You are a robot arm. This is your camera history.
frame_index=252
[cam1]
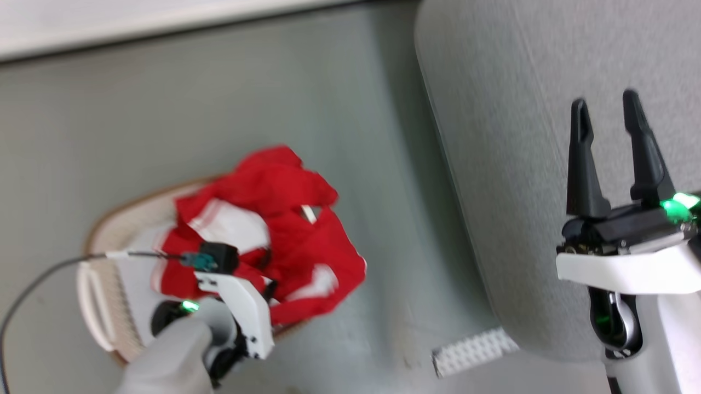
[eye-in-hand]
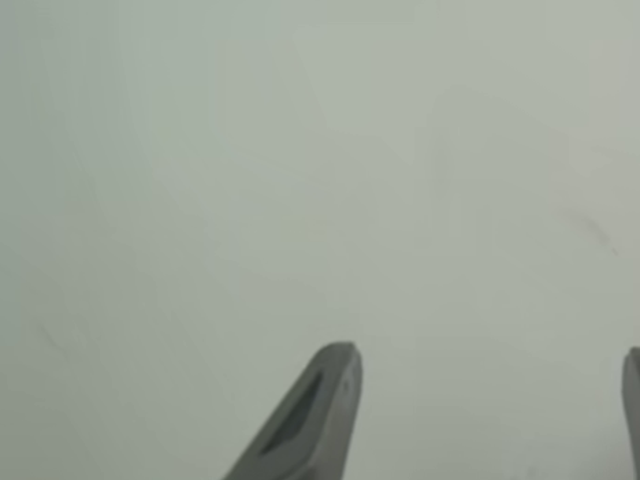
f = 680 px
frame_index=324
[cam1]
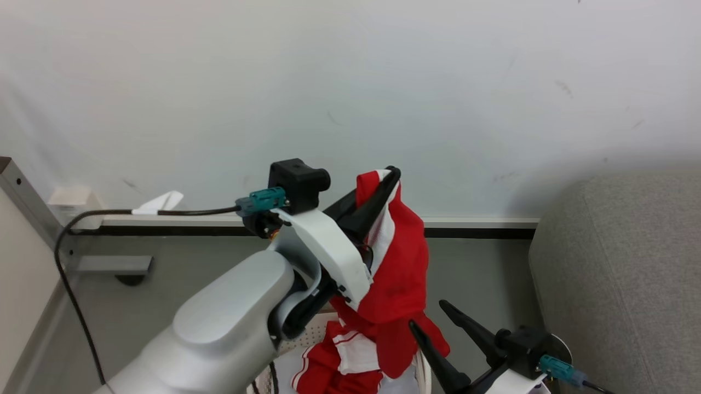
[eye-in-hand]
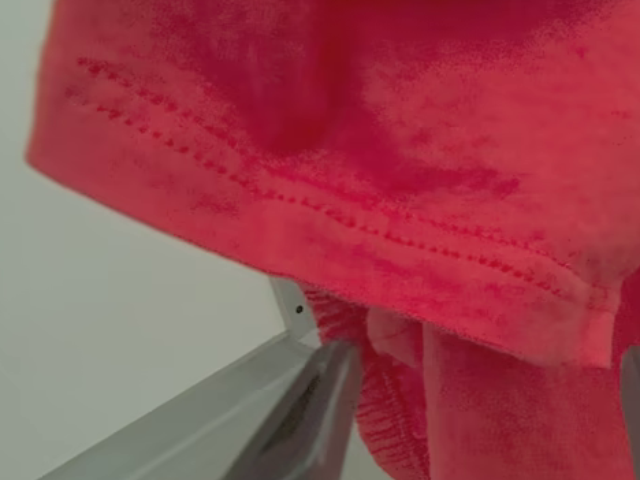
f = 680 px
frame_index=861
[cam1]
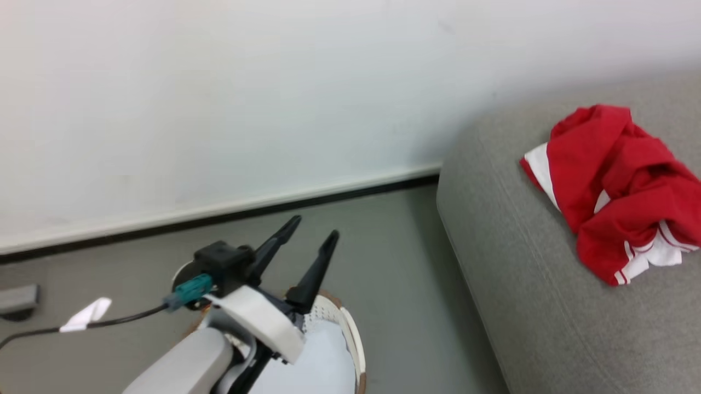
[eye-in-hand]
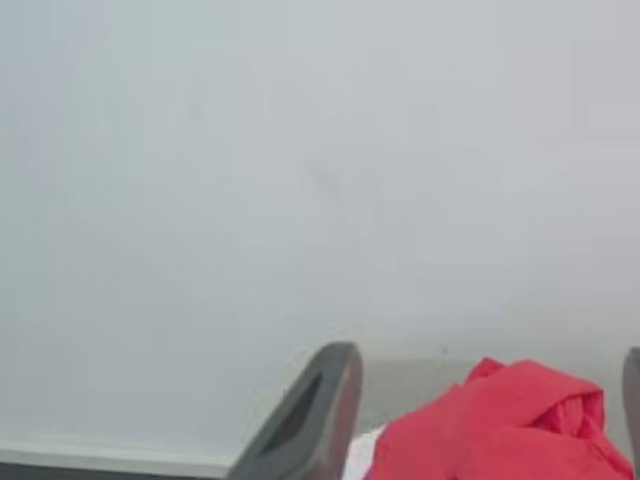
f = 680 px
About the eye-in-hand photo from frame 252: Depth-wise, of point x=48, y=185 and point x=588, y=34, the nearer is point x=588, y=34.
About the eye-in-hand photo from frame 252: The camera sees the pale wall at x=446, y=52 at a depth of 458mm.
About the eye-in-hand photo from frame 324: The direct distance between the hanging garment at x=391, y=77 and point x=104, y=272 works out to 744mm.
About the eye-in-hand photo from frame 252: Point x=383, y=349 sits 529mm from the camera.
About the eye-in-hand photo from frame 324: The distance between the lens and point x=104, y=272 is 813mm.
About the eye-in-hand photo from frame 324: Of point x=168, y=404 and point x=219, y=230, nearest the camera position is point x=219, y=230.
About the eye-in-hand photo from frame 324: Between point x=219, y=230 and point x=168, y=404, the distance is 817mm.
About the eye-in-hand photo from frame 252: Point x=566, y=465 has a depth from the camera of 524mm.
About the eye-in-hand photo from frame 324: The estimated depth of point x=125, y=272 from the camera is 828mm.
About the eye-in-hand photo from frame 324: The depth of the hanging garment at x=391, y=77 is 112mm.
